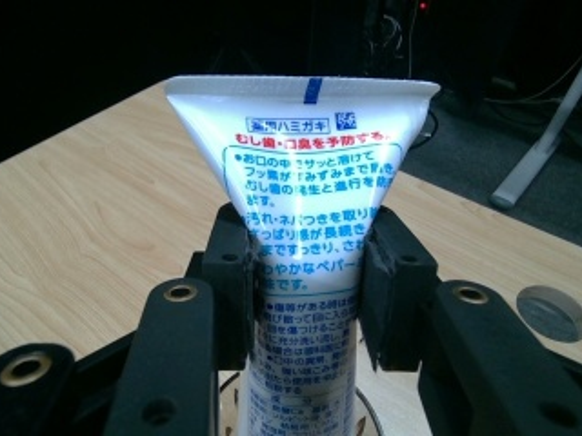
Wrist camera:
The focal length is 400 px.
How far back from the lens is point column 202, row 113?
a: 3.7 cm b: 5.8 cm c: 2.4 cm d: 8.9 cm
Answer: d
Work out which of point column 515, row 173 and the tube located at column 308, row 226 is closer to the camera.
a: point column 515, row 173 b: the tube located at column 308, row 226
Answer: b
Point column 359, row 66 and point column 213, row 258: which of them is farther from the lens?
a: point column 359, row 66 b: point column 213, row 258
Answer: a
